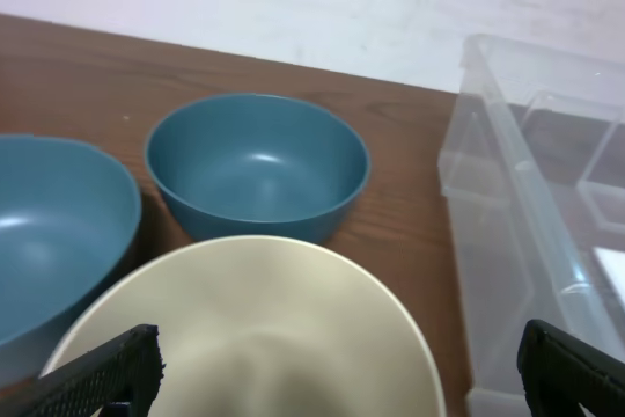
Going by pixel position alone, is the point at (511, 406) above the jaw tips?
No.
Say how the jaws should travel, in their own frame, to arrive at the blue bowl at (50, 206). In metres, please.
Left 0.214 metres; down 0.050 metres; forward 0.183 metres.
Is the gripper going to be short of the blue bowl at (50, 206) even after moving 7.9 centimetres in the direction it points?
Yes.
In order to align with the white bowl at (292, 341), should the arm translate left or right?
Left.
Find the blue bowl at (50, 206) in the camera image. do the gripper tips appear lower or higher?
Lower.
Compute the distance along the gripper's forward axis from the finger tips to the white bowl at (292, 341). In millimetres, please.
Approx. 110 millimetres.
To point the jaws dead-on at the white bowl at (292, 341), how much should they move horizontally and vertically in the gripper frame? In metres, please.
Left 0.025 metres; down 0.111 metres.
